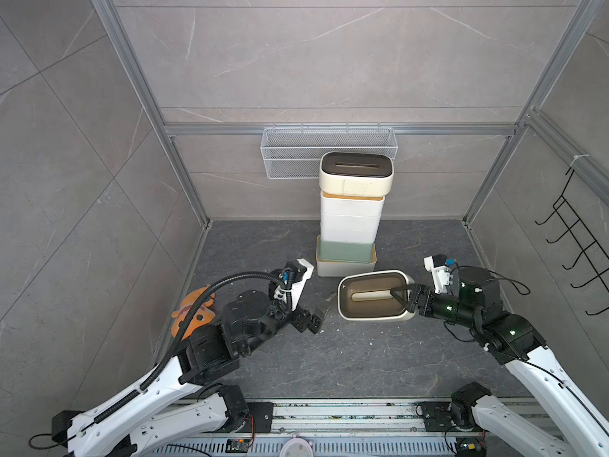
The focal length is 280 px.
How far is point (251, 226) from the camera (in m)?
1.21
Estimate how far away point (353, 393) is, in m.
0.79
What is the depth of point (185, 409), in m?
0.58
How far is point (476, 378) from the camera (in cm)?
81.9
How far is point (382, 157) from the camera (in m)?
0.77
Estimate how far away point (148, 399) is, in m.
0.41
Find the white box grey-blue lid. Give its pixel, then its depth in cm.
(346, 227), 86.5 cm
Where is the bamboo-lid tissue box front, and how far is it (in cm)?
(346, 227), 86.5 cm
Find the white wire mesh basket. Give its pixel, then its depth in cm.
(283, 156), 90.4 cm
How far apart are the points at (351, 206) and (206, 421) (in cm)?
61.2
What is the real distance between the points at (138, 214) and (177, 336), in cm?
58.9
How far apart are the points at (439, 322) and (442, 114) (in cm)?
68.9
